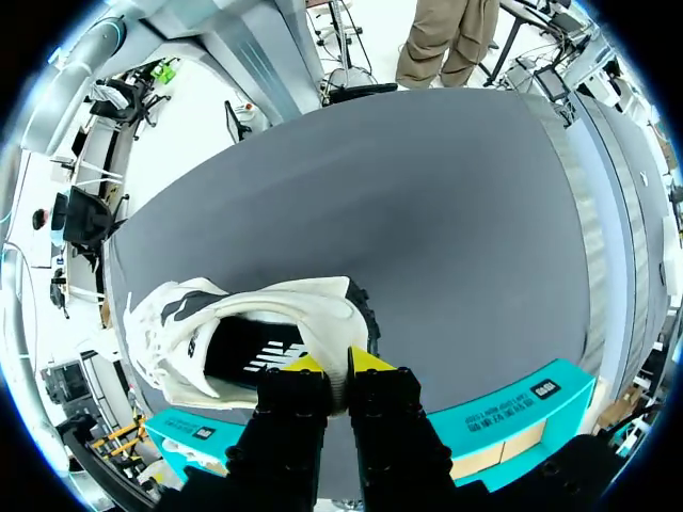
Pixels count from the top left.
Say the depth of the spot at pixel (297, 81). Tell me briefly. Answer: The spot at pixel (297, 81) lies at roughly 56.2 centimetres from the camera.
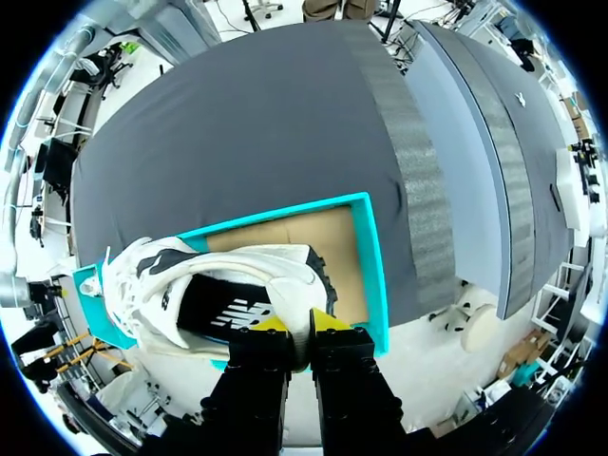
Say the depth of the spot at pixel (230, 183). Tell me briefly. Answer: The spot at pixel (230, 183) lies at roughly 44.8 centimetres from the camera.
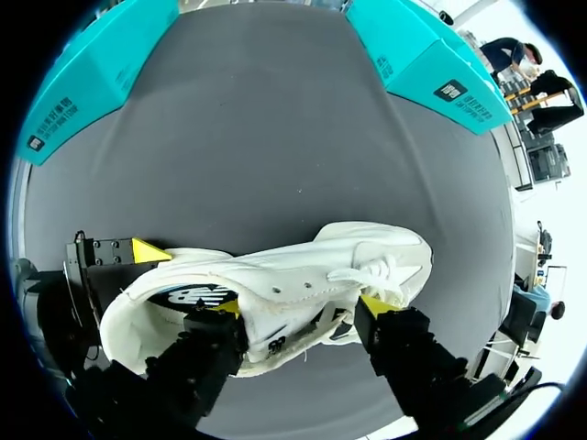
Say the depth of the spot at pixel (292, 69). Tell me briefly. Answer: The spot at pixel (292, 69) lies at roughly 19.7 centimetres from the camera.
